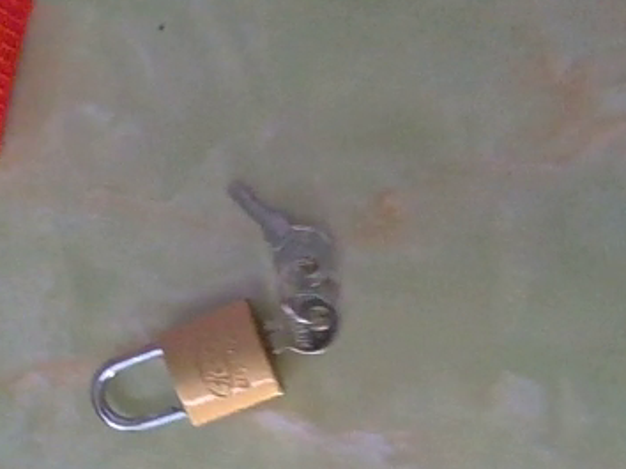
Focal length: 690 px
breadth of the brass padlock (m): 0.024
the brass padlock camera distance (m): 0.168
